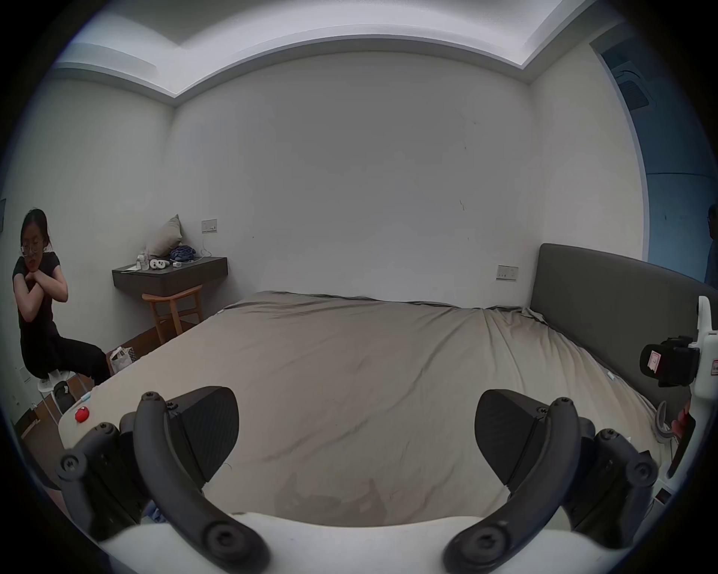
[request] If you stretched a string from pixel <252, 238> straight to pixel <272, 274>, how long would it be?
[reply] 0.30m.
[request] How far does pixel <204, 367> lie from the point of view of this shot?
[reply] 0.56m.
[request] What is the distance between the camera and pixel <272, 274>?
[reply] 1.41m.
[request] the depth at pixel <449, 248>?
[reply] 1.23m.
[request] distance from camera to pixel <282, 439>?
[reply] 0.37m.
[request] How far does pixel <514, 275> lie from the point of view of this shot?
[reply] 1.21m.
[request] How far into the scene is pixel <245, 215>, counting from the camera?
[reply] 1.32m.
